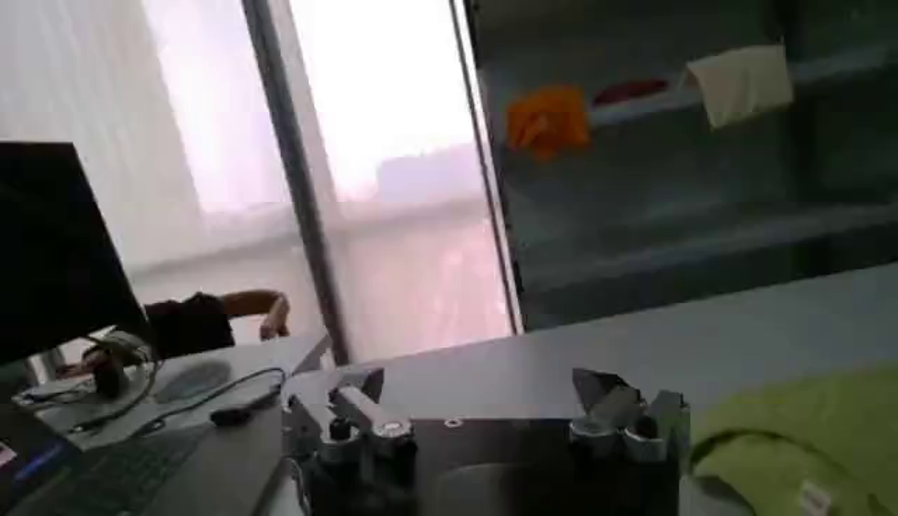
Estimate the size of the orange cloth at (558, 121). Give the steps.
Physical size ≈ 17.6 cm
Edge pixels: (509, 129), (585, 117)
Apparent size = √((585 - 509)² + (129 - 117)²) = 77 px
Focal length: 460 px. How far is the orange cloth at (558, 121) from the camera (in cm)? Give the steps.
Depth = focal length · physical size / apparent size = 460 · 17.6 / 77 = 105.1 cm
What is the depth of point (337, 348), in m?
1.843
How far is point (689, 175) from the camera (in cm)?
144.1
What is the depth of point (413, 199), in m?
1.707
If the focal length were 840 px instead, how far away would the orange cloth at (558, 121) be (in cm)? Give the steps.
Depth = focal length · physical size / apparent size = 840 · 17.6 / 77 = 192.0 cm
